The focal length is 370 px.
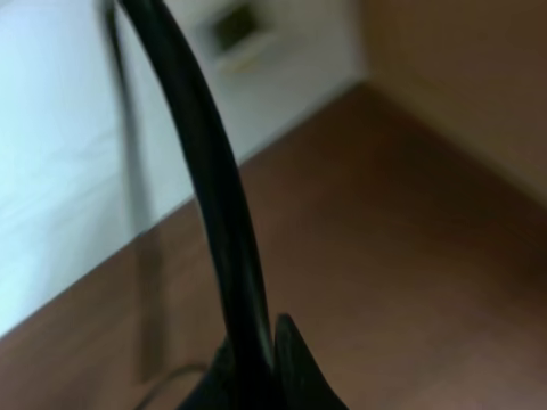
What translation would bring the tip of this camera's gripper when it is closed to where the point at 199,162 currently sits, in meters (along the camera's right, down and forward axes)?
(-0.012, -0.043, -0.025)

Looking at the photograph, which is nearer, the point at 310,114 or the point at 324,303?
the point at 324,303

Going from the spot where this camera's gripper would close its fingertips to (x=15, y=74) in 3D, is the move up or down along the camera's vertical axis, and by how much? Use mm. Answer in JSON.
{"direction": "up", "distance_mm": 170}

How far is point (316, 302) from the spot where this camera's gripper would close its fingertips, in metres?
0.41

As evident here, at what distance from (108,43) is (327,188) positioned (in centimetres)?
34.6

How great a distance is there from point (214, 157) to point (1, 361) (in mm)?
714

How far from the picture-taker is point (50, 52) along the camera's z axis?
380 millimetres

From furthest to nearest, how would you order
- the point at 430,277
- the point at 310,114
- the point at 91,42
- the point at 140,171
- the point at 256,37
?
the point at 310,114 > the point at 140,171 > the point at 256,37 > the point at 430,277 > the point at 91,42

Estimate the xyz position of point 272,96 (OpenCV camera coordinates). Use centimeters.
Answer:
(-0.1, -17.4, 59.0)

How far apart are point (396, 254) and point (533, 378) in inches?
7.37

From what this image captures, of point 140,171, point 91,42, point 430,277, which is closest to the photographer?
point 91,42

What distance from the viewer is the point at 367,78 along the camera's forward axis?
0.64 meters

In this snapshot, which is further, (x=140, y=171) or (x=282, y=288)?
(x=140, y=171)

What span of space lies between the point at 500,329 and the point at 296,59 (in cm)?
44.8

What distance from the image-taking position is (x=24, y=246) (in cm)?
51.6

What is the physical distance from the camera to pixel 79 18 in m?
0.37

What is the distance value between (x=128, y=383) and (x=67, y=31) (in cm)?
44.5

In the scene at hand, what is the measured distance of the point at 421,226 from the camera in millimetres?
493

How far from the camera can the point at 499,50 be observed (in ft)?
1.24

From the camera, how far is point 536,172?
1.459ft

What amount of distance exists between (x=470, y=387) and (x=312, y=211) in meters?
0.29

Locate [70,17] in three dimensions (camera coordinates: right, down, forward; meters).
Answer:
(-0.207, -0.191, 0.369)

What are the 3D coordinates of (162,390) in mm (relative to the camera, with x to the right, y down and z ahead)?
(-147, 245, 485)

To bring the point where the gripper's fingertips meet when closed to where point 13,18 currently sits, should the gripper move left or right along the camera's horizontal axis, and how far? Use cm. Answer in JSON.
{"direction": "left", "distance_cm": 24.7}

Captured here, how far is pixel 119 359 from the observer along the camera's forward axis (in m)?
0.52

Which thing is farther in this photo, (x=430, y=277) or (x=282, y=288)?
(x=282, y=288)

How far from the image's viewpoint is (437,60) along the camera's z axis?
46.8 centimetres
